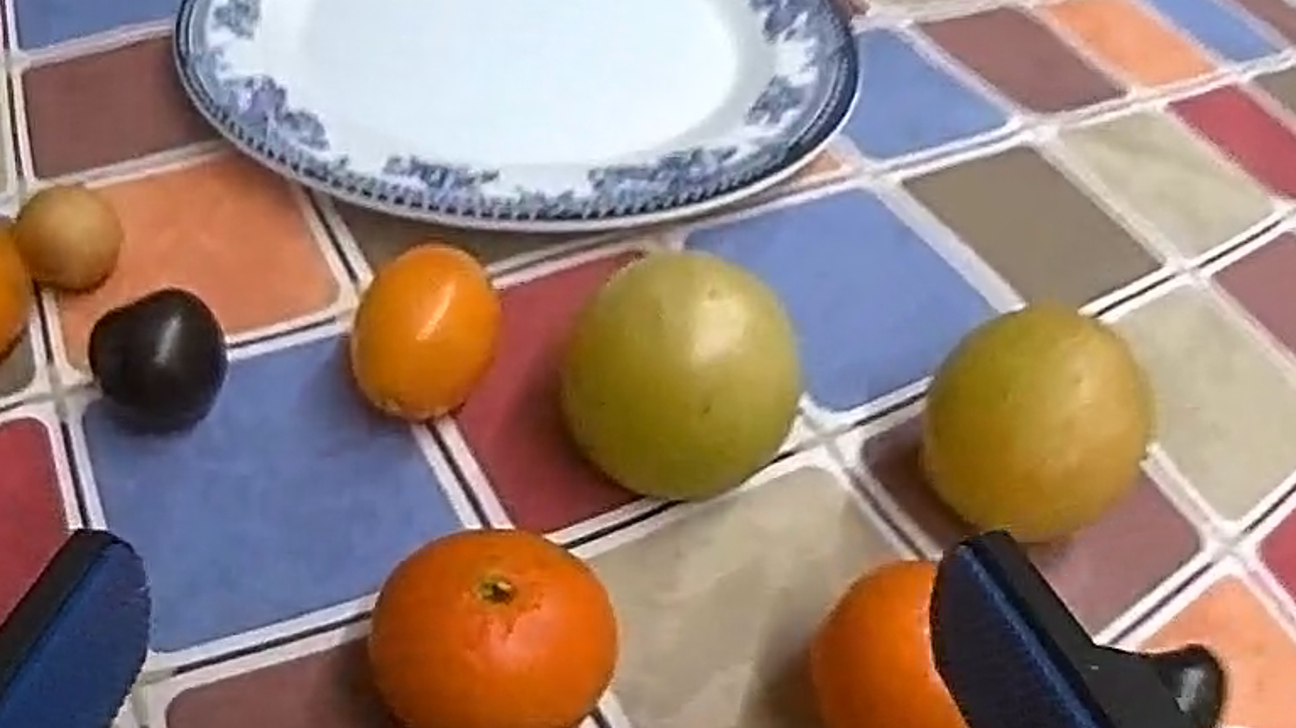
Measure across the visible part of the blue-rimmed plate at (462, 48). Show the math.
Physical size ≈ 21.3 cm
Edges: (176, 49), (854, 49)
Size in the image = 854 − 176 = 678 px
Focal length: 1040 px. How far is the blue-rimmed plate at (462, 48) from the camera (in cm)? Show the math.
Distance from the camera = focal length × physical size / size in the image = 1040 × 21.3 / 678 = 32.7 cm
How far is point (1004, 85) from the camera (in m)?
0.346
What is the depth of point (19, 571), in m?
0.182
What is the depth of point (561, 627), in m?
0.155
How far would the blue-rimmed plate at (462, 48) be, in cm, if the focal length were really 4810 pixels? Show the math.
Distance from the camera = focal length × physical size / size in the image = 4810 × 21.3 / 678 = 151.1 cm
